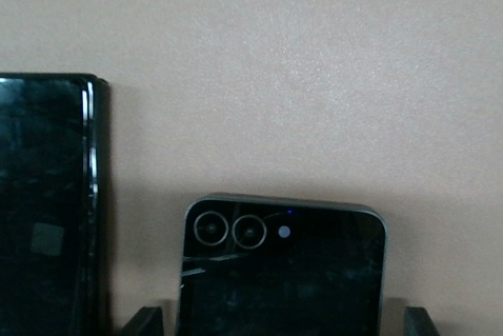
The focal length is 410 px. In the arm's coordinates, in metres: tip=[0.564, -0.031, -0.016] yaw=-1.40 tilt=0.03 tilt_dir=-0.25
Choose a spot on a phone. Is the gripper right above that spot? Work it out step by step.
Phone: pixel (279, 311)
Where the gripper would land: (283, 316)
Error right in the image ~ 0.000 m
Error up in the image ~ 0.013 m
Image right, in the arm's axes = (cos(yaw), sin(yaw)) = (cos(-1.40), sin(-1.40)) = (0.170, -0.985)
Image up, in the arm's axes = (-sin(yaw), cos(yaw)) = (0.985, 0.170)
Move = error right * image right + error up * image up = 0.000 * (0.170, -0.985) + 0.013 * (0.985, 0.170) = (0.013, 0.002) m
New position = tip + move = (0.564, -0.031) + (0.013, 0.002) = (0.577, -0.029) m
Distance to move = sqrt(0.013**2 + 0.002**2) = 0.013 m
Lined up (within 0.02 m)? 0.013 < 0.02, so yes
